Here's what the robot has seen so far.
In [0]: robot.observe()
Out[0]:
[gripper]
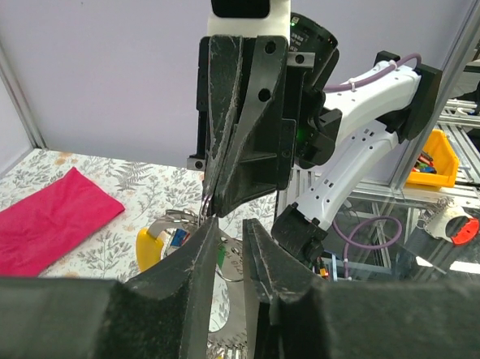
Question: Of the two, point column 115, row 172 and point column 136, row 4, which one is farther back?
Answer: point column 115, row 172

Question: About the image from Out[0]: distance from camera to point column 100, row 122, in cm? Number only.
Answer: 87.0

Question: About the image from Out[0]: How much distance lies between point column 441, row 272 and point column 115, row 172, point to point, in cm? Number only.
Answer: 79.6

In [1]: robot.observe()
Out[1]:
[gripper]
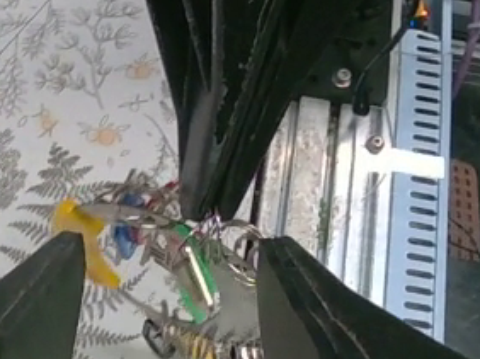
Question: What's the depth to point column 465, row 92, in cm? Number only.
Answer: 51.1

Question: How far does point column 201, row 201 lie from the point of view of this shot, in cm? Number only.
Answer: 16.9

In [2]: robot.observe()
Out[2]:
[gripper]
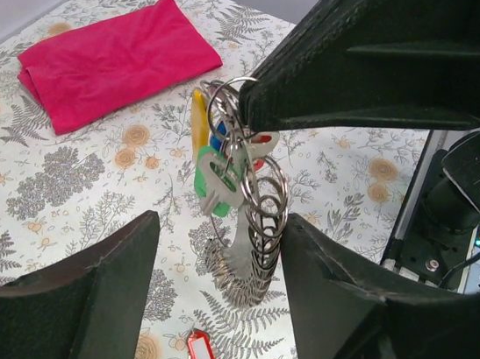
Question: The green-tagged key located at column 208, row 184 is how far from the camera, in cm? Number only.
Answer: 13.9

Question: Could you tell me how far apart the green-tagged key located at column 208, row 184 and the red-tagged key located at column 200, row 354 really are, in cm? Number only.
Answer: 27.4

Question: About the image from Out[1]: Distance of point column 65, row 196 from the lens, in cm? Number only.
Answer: 44.3

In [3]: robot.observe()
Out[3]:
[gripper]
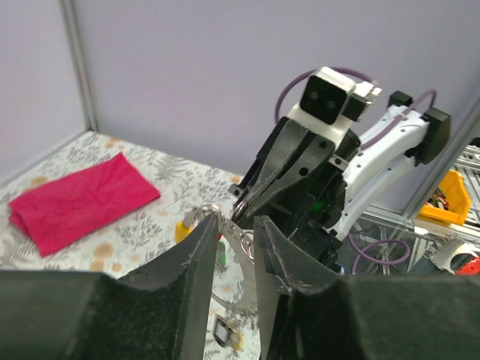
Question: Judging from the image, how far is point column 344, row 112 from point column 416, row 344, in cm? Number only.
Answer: 27.6

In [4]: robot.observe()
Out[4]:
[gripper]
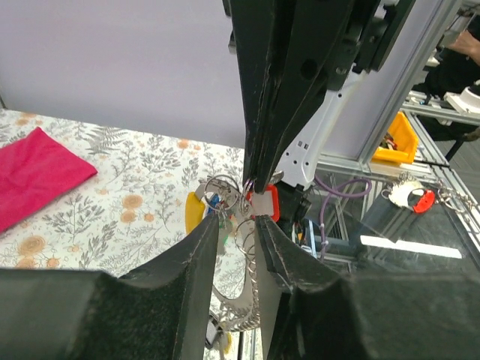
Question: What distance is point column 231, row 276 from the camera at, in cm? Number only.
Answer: 50.5

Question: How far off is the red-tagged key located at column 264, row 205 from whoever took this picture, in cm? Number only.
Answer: 18.8

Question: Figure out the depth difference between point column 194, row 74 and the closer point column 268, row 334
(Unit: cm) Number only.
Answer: 62.7

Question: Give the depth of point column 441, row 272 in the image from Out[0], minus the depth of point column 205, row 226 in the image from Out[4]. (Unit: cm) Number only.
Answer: 51.9

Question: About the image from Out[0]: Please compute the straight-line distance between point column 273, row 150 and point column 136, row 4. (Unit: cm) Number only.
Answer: 62.1

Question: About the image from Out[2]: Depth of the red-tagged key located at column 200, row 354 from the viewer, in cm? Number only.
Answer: 34.6

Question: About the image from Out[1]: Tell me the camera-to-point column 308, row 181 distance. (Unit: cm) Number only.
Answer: 47.0

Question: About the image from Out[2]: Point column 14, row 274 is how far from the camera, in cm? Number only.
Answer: 37.6

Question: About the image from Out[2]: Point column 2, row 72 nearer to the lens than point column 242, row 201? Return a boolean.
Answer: False

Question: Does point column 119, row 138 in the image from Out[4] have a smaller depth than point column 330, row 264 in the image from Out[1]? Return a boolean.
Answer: False

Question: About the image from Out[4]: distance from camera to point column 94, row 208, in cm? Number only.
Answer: 56.7

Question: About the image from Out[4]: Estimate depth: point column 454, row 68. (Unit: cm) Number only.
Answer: 135.7

